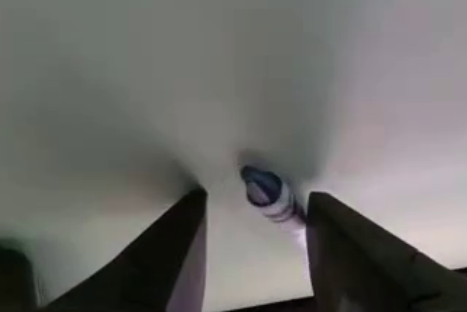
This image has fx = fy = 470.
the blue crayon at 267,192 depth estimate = 4 inches
